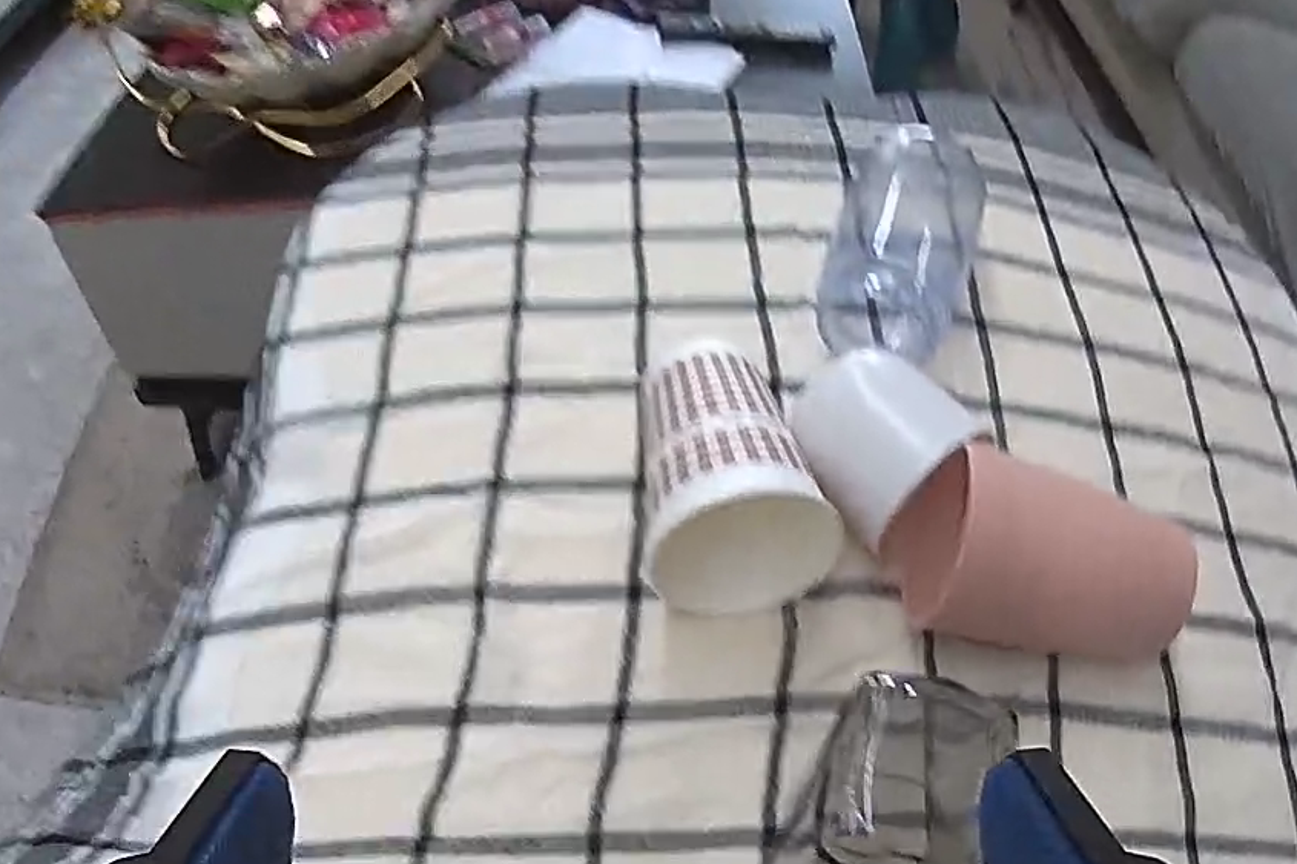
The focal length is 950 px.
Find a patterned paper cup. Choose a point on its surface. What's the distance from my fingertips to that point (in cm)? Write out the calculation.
Where the fingertips would meet: pixel (632, 747), depth ≈ 13.1 cm
Patterned paper cup: pixel (732, 485), depth ≈ 31.4 cm
Ahead = object depth - fingertip depth = 31.4 - 13.1 = 18.3 cm
Right of the fingertips ≈ 3.3 cm
Down from the fingertips ≈ -4.0 cm
Distance = √(ahead² + right² + down²) = √(18.3² + 3.3² + (-4.0)²) = 19.0 cm
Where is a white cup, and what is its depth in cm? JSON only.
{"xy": [886, 432], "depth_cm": 34.1}
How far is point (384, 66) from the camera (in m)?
0.62
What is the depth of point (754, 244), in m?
0.48
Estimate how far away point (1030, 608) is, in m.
0.32
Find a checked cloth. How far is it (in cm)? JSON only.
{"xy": [525, 570], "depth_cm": 37.1}
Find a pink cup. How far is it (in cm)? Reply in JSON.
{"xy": [1047, 557], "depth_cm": 30.9}
